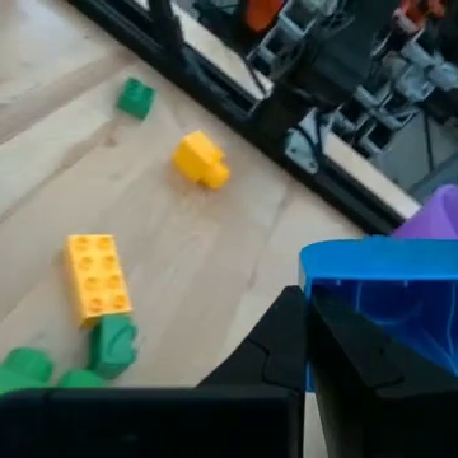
Would the small green brick seen at [135, 102] go between two walls 49 millimetres apart? Write 1 for yes and 0 for no. Answer: 1
What depth would a depth sensor at the camera report for the small green brick seen at [135, 102]? Answer: approx. 419 millimetres
